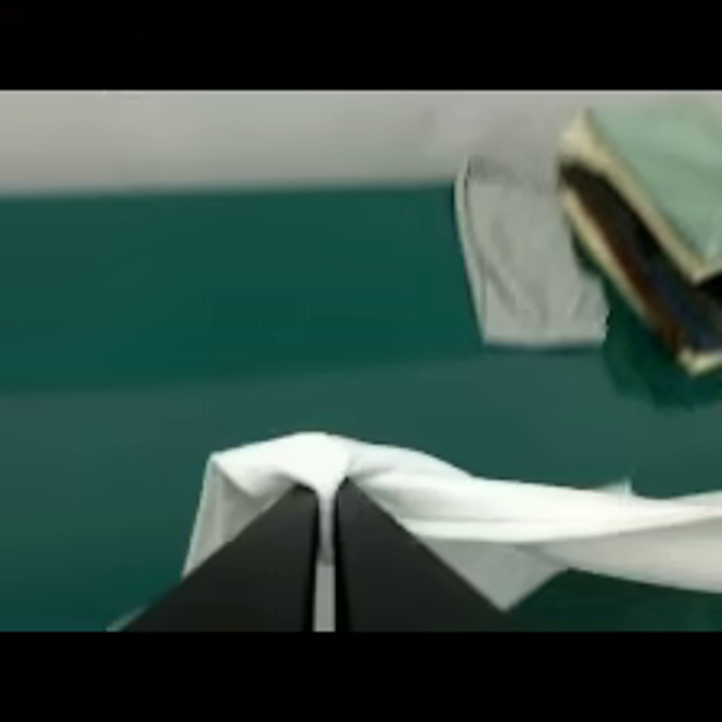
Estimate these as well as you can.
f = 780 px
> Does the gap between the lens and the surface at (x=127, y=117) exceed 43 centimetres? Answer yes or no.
yes
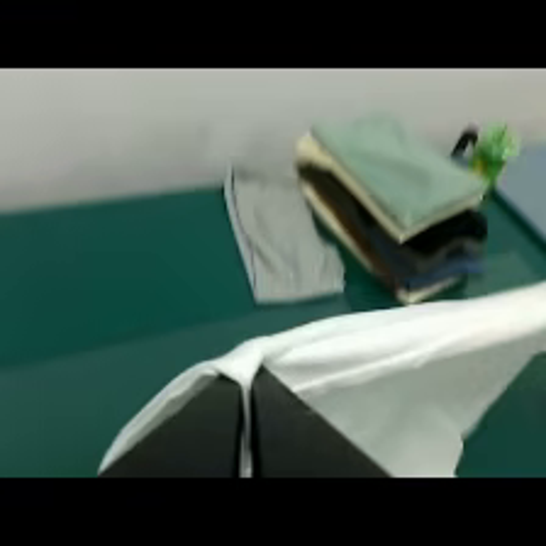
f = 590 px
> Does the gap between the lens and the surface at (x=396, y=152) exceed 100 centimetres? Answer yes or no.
no
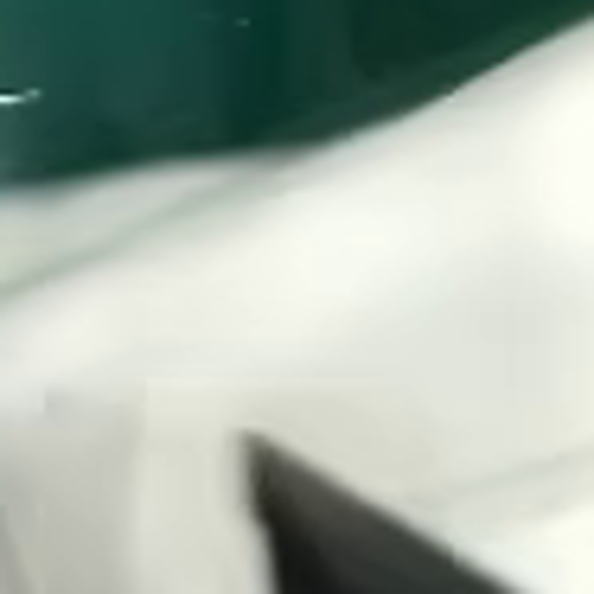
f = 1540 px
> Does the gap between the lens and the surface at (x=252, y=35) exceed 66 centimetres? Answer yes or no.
no
